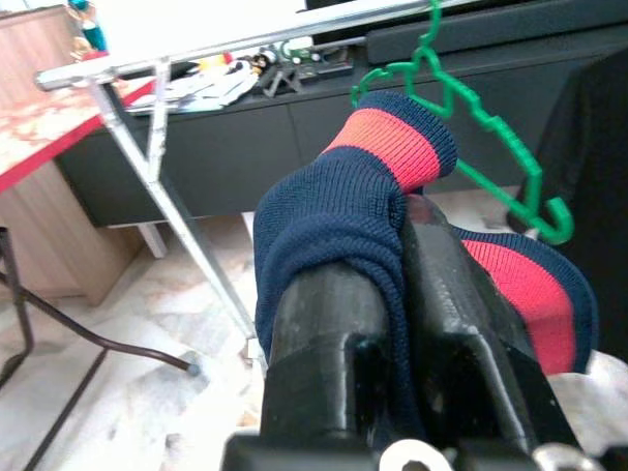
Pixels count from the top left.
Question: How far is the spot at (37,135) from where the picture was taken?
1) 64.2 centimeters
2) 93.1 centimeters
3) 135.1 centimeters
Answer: 1) 64.2 centimeters

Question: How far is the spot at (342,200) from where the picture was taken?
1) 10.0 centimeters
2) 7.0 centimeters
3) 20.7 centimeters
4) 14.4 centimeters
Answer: 2) 7.0 centimeters

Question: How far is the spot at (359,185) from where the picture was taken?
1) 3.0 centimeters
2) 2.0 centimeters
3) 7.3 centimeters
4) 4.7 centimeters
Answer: 3) 7.3 centimeters

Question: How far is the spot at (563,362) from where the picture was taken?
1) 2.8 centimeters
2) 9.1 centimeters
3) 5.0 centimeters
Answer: 2) 9.1 centimeters

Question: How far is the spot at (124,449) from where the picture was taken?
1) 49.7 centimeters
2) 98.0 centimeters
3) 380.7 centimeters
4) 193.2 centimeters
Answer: 2) 98.0 centimeters

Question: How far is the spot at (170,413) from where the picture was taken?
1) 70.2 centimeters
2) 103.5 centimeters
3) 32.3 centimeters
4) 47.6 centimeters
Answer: 2) 103.5 centimeters

